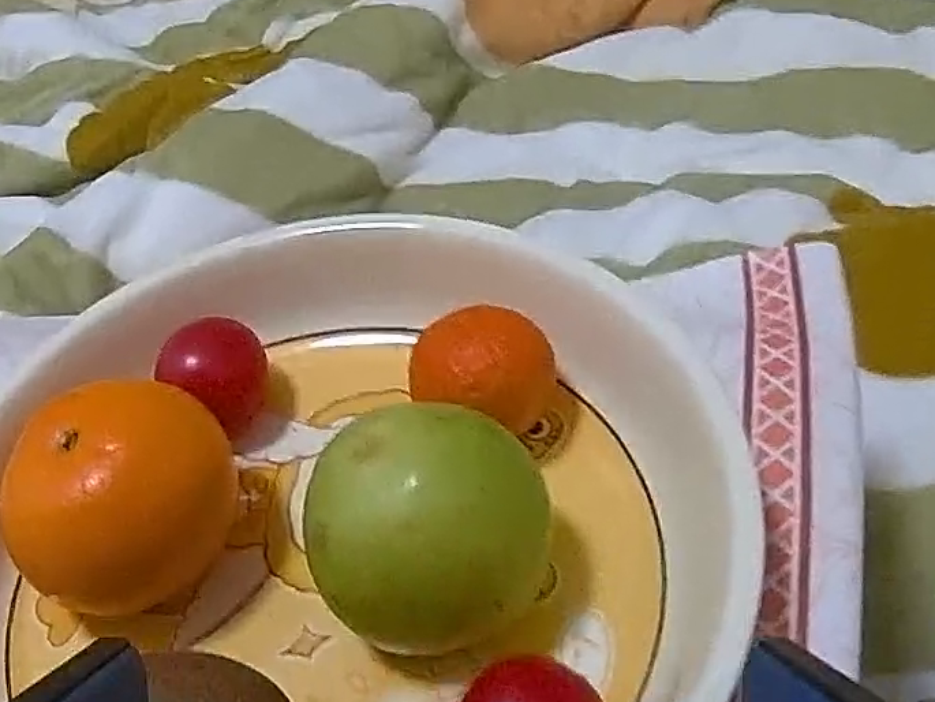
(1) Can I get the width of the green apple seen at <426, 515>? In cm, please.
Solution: I'd put it at 5.0 cm.
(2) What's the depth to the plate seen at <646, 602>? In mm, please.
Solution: Depth: 219 mm.
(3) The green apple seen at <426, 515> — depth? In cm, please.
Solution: Estimated at 19.5 cm.
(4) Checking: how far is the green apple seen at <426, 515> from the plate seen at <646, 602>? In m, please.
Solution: About 0.059 m apart.
